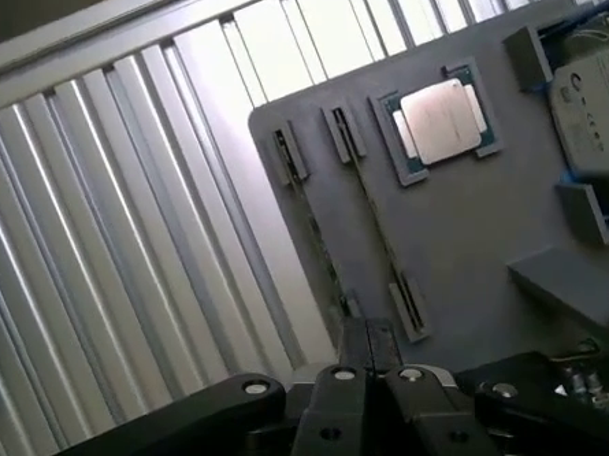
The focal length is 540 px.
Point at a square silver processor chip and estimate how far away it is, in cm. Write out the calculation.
Position in the image: (441, 115)
Opposite edges: (428, 88), (452, 155)
Size in the image = sqrt((452 - 428)^2 + (155 - 88)^2) = 71 px
Physical size ≈ 4.1 cm
Depth = focal length * physical size / size in the image = 540 * 4.1 / 71 = 31.2 cm
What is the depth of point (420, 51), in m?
0.324
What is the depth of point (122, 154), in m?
0.335
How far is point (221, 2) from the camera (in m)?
0.330
